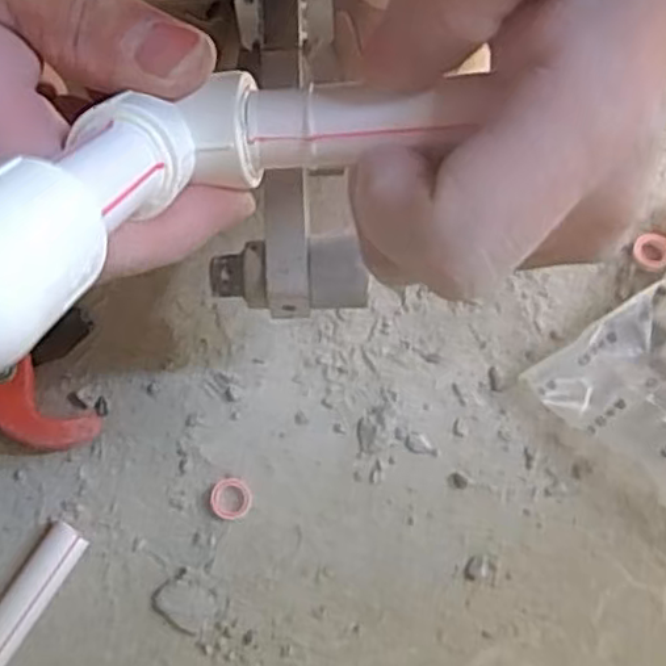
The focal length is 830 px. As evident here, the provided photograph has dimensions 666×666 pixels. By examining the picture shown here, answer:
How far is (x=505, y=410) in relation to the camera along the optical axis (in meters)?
0.468

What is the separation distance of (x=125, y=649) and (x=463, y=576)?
0.571ft

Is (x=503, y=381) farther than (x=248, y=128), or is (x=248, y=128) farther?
(x=503, y=381)

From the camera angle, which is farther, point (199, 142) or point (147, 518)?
point (147, 518)

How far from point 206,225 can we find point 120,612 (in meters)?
0.289

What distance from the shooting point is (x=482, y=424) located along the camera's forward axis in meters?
0.465

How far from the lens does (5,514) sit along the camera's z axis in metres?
0.435

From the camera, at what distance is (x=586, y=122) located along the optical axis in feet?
0.544

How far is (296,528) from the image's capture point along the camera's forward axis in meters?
0.445

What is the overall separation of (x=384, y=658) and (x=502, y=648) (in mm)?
58

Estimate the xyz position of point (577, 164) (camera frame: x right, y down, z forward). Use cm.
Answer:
(4.7, -3.3, 16.6)

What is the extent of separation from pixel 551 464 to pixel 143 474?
0.706 ft

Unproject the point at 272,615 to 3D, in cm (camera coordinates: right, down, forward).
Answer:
(-3.2, 14.1, 43.4)

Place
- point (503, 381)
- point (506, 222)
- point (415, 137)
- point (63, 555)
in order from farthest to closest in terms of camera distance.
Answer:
point (503, 381)
point (63, 555)
point (415, 137)
point (506, 222)

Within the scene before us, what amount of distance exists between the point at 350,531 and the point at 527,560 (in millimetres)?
90

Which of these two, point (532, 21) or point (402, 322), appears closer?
point (532, 21)

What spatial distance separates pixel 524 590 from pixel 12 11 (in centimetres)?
36.9

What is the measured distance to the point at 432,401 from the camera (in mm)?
469

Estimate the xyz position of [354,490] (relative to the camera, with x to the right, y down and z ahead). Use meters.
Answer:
(0.009, 0.081, 0.451)

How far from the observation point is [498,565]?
44.6 cm

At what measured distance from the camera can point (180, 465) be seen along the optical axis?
1.464ft

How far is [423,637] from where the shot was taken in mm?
436

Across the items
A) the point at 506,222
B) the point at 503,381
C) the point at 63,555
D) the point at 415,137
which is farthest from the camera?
the point at 503,381
